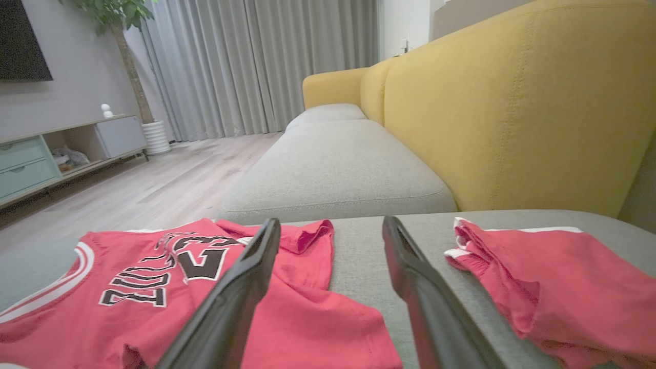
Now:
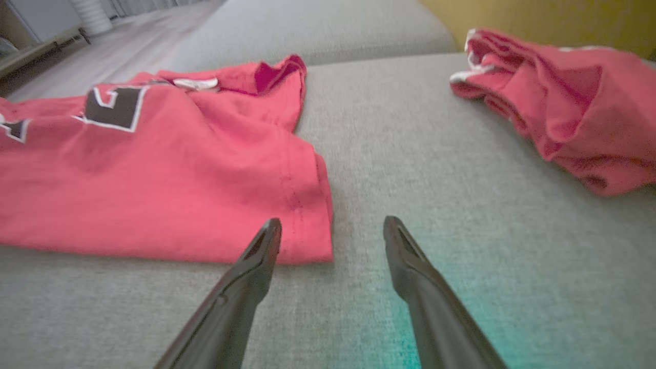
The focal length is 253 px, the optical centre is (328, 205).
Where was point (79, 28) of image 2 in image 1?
[142, 149]
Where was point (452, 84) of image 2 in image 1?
[446, 257]
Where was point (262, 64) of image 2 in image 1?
[303, 232]
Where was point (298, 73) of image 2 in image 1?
[328, 234]
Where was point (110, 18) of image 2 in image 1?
[170, 142]
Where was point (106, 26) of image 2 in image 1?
[165, 148]
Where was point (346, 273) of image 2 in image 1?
out of view
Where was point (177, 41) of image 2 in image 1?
[220, 165]
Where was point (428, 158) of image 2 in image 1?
hidden
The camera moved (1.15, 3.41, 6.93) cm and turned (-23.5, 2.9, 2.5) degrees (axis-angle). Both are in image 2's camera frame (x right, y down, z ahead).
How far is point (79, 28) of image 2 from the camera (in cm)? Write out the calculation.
In image 1: (142, 149)
Lens distortion: too large to triangulate
Estimated depth ≈ 200.9 cm
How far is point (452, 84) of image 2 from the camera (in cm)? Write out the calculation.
In image 1: (446, 257)
Lens distortion: small
Without the rotation = (446, 257) rotated by (23.5, -2.9, -2.5) degrees = (431, 147)
Parallax in y = 147 - 84 = 63 px
Pixels from centre = 147 - 205 = -58 px
Depth = (focal length · move down - pixels from centre · move ahead) / parallax = (253 · 3.41 - (-58) · 6.93) / 63 = (862.73 - (-401.94)) / 63 = 1264.67 / 63 = 20.1 cm
